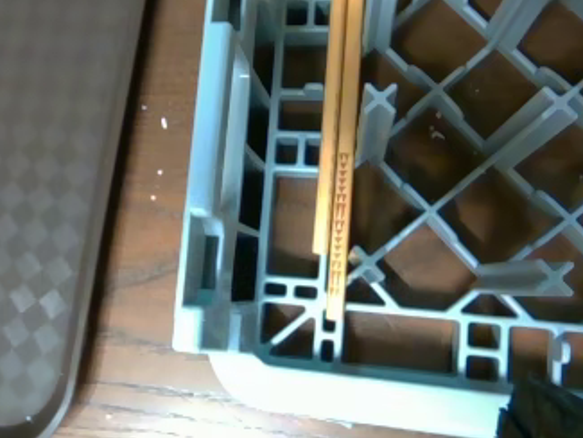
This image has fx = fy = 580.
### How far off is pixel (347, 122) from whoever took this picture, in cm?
26.7 cm.

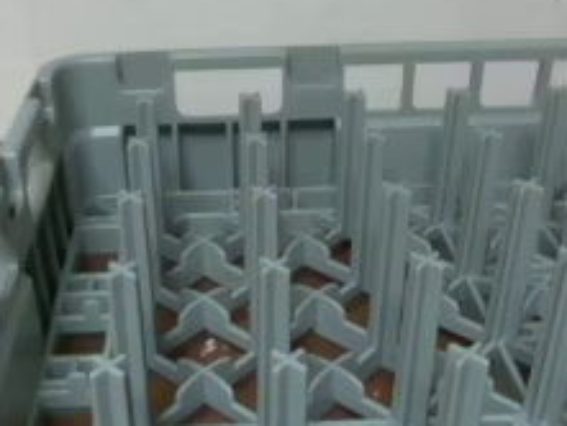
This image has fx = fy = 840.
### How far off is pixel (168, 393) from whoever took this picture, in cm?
35.5 cm.

